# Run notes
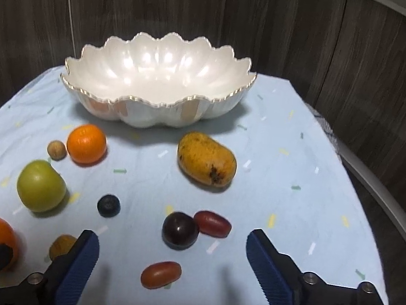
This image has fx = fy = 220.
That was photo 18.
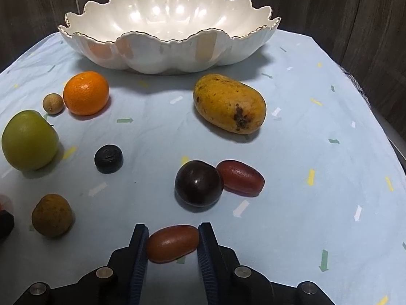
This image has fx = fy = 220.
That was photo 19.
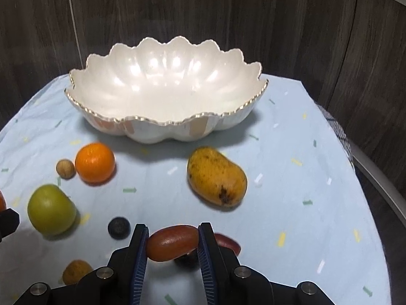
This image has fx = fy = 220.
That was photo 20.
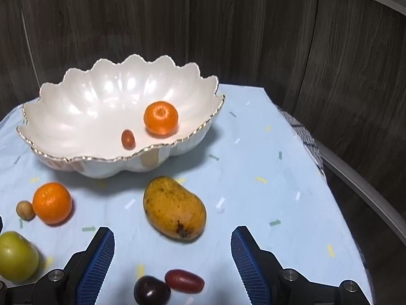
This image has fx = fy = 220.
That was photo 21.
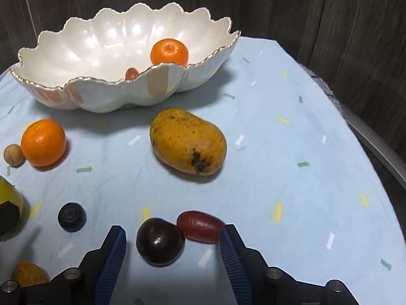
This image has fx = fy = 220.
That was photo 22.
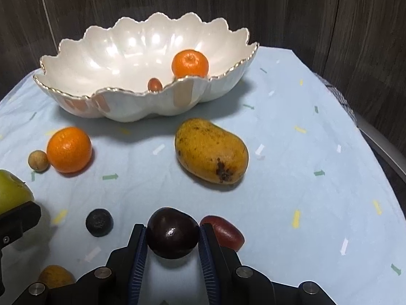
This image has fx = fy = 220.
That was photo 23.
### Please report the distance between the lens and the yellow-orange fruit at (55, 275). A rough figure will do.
118 mm.

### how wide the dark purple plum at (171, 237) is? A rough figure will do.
28 mm.

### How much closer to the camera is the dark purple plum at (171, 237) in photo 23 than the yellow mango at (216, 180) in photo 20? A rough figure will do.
87 mm.

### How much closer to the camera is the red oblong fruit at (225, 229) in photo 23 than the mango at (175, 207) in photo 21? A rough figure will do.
52 mm.

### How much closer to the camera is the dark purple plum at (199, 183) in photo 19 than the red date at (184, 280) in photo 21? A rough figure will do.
38 mm.

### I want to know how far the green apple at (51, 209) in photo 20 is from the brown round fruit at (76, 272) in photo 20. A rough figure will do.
57 mm.

